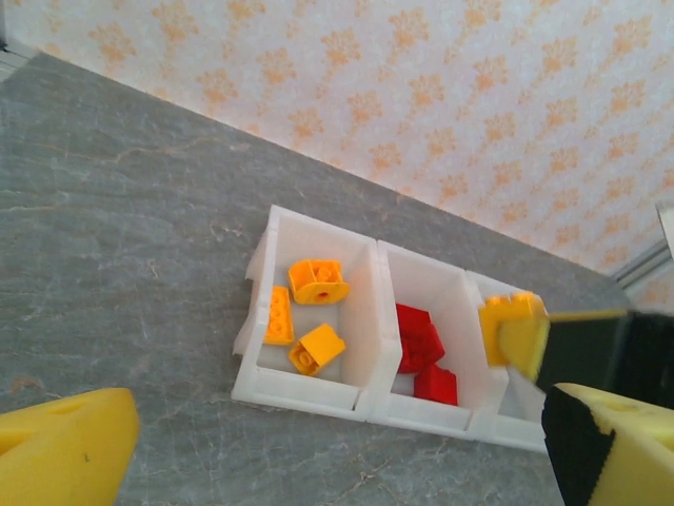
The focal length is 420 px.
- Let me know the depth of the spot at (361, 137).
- Approximately 26.3 inches
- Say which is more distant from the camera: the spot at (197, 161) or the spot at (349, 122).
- The spot at (349, 122)
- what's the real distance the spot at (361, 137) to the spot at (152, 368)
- Approximately 18.7 inches
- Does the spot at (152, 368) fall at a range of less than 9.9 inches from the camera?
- No
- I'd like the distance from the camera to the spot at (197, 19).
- Approximately 21.3 inches
